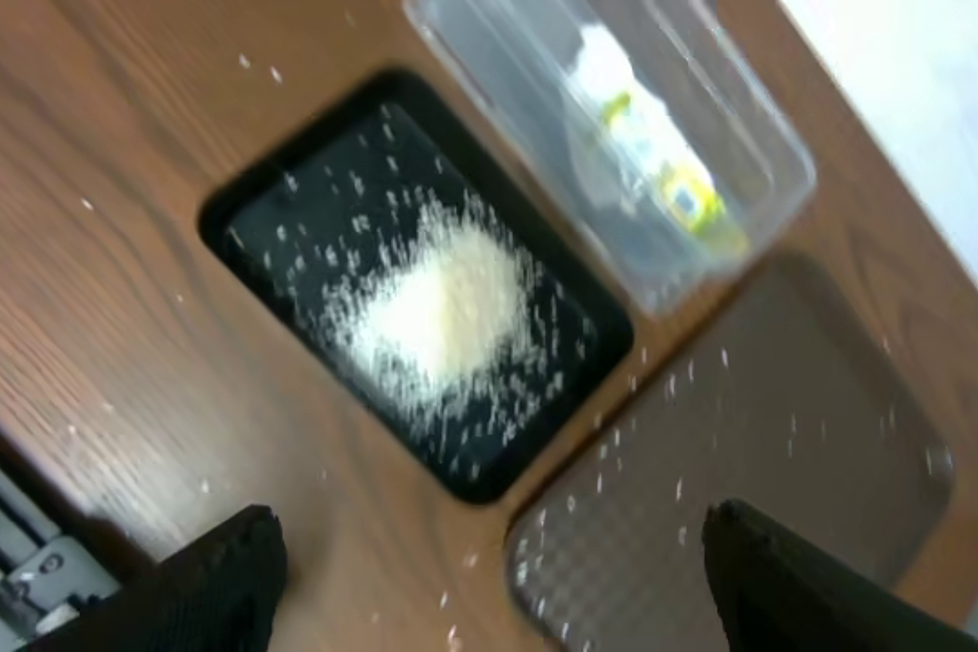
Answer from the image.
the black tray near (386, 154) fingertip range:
378 millimetres.
